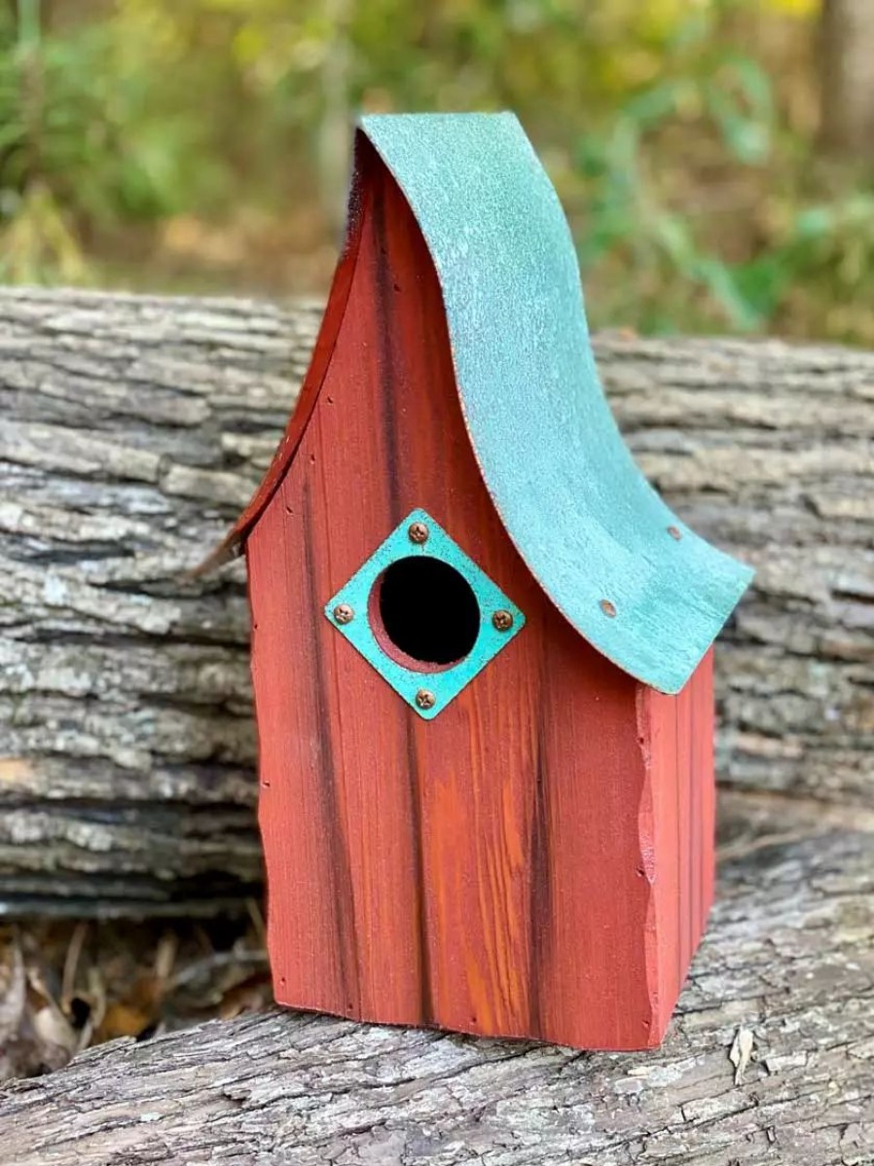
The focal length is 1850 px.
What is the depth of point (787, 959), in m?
0.668
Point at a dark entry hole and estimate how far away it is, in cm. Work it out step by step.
Position in the image: (428, 610)
Edge pixels: (394, 564), (460, 659)
Apparent size = √((460 − 394)² + (659 − 564)²) = 116 px
True size ≈ 4.2 cm
Distance from the camera = focal length × true size / apparent size = 1850 × 4.2 / 116 = 67.0 cm
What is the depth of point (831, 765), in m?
0.782
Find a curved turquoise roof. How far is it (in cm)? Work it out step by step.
Position in the image: (553, 402)
Edge pixels: (431, 118), (673, 692)
Apparent size = √((673 − 431)² + (692 − 118)²) = 623 px
True size ≈ 19.8 cm
Distance from the camera = focal length × true size / apparent size = 1850 × 19.8 / 623 = 58.8 cm
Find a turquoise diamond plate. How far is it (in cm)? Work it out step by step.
Position in the image: (390, 666)
Edge pixels: (383, 542), (462, 687)
Apparent size = √((462 − 383)² + (687 − 542)²) = 165 px
True size ≈ 5.2 cm
Distance from the camera = focal length × true size / apparent size = 1850 × 5.2 / 165 = 58.3 cm
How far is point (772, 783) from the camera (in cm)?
78.6
